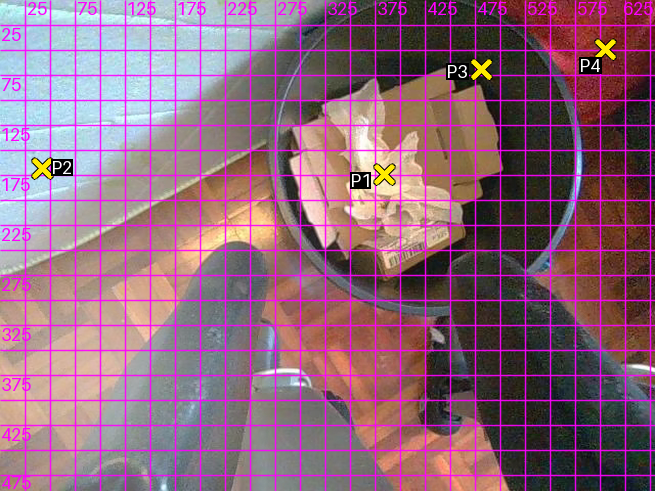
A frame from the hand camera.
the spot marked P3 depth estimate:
43.0 centimetres
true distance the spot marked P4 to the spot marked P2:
51.6 centimetres
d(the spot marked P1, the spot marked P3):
14.6 centimetres
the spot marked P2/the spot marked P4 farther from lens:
The spot marked P4
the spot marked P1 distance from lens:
45.9 centimetres
